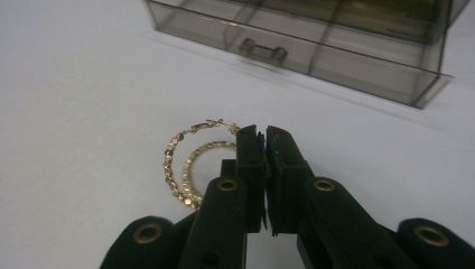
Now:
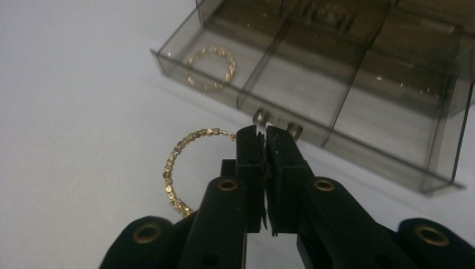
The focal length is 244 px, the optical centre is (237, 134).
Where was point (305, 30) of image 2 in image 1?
out of view
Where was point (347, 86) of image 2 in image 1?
[333, 26]
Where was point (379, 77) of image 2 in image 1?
[363, 17]
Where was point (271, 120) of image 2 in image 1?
[257, 49]
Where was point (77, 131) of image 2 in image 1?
[73, 77]
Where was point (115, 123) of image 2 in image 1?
[110, 69]
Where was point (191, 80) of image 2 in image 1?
[181, 26]
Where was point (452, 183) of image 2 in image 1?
[440, 74]
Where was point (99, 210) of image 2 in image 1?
[90, 138]
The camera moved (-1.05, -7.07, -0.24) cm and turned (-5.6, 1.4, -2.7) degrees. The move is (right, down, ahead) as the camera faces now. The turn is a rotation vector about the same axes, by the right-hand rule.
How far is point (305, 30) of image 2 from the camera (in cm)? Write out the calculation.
Same point in image 1: out of view, so can't triangulate
Estimated depth ≈ 23.3 cm
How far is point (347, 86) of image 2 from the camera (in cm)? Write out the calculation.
Same point in image 1: (333, 26)
Lens distortion: small
Corrected for the turn = (333, 26) rotated by (5.6, -1.4, 2.7) degrees = (336, 2)
Parallax in y = 2 - 86 = -84 px
Pixels from centre = 2 - 134 = -132 px
Depth = (focal length × move down - pixels from centre × move ahead) / parallax = (244 × (-7.07) - (-132) × (-0.24)) / (-84) = (-1725.08 - 31.68) / (-84) = -1756.76 / (-84) = 20.9 cm
